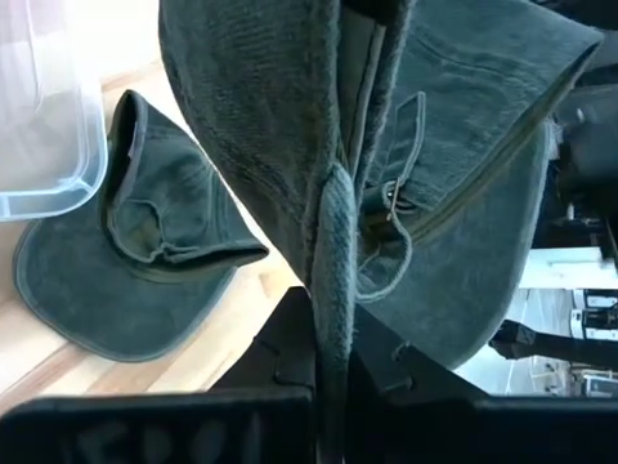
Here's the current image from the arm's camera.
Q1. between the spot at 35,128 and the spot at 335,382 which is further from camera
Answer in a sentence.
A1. Between the spot at 335,382 and the spot at 35,128, the one that lies farther from the camera is the spot at 35,128.

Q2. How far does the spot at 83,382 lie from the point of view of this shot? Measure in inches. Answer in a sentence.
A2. From the lens, the spot at 83,382 is about 13.0 in away.

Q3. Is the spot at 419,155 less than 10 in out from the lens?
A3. Yes

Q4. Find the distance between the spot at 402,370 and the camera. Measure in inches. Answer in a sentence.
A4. Measured from the camera, the spot at 402,370 is 2.6 in away.

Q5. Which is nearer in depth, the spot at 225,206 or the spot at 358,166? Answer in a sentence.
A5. In the comparison between the spot at 225,206 and the spot at 358,166, the closer to the camera is the spot at 358,166.

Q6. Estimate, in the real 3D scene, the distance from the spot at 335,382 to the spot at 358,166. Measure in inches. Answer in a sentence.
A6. The 3D distance between the spot at 335,382 and the spot at 358,166 comes to 1.7 in.

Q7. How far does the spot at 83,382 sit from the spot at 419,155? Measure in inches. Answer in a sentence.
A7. The spot at 83,382 lies at a distance from the spot at 419,155 of about 12.6 in.

